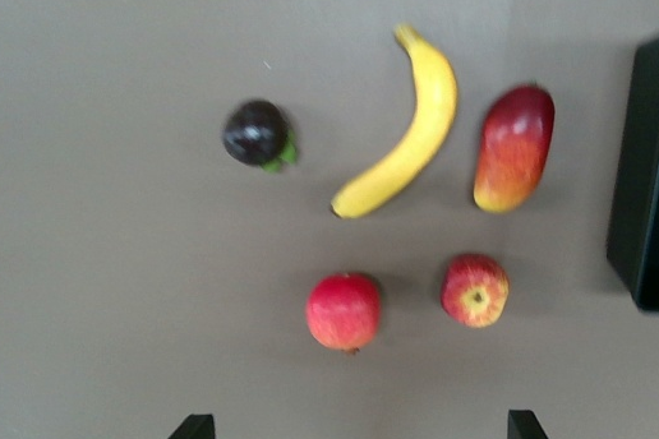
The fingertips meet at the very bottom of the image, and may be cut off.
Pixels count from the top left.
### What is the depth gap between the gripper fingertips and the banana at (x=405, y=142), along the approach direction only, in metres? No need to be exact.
approximately 0.31 metres

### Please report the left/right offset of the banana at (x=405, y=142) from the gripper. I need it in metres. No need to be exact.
right by 0.02 metres

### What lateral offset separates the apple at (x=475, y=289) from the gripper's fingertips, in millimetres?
right by 86 millimetres

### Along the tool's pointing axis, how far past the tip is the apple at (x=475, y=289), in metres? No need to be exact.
approximately 0.31 metres

